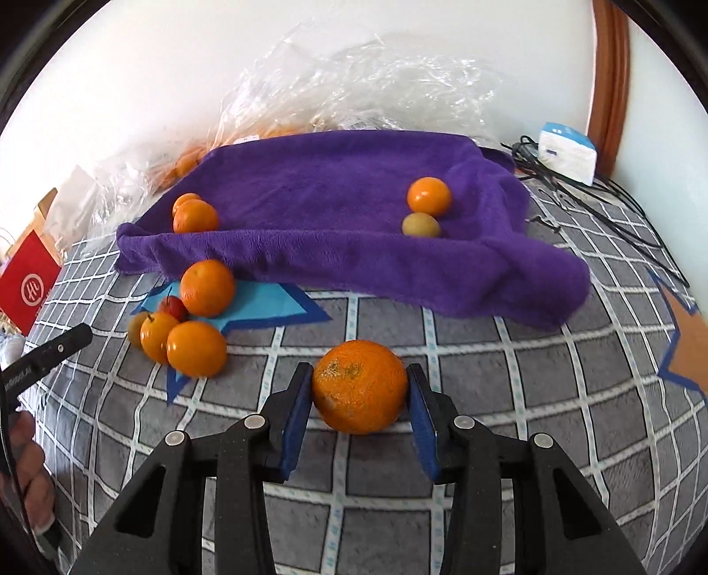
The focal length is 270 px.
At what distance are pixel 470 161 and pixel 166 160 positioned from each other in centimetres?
42.2

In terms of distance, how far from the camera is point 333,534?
8.1 centimetres

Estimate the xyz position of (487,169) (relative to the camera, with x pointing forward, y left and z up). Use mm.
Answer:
(187, -105, 108)

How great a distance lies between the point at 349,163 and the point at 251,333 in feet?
0.726

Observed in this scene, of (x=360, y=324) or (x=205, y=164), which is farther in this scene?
(x=205, y=164)

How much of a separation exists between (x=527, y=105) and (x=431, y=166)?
30.6 centimetres

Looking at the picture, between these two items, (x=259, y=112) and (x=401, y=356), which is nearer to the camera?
(x=401, y=356)

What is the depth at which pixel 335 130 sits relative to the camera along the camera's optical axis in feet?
0.915

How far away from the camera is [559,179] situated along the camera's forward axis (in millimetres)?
262

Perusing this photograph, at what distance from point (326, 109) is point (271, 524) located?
1.487ft

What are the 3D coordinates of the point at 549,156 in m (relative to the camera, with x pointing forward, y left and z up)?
(0.267, -0.261, 0.199)

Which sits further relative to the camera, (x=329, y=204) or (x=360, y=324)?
(x=329, y=204)

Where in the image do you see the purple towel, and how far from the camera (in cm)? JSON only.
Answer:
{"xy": [336, 212], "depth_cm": 21.7}

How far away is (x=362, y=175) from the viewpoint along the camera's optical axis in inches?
10.17

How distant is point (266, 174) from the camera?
0.938ft

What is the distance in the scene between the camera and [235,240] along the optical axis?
6.20 inches

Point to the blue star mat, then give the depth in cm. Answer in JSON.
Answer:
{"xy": [270, 305], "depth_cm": 16.6}

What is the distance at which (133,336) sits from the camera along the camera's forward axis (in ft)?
0.446

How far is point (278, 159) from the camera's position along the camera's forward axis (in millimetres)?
296
